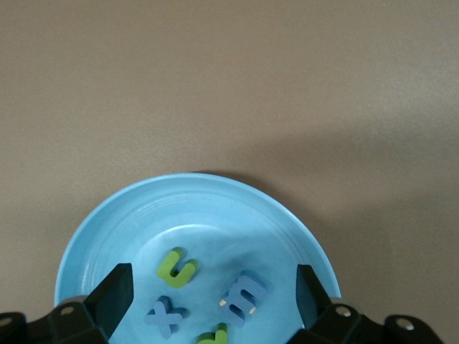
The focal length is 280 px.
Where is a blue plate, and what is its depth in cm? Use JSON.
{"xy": [228, 226], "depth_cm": 20.2}
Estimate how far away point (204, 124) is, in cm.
20.5
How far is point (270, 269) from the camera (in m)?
0.20
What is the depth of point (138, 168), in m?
0.21
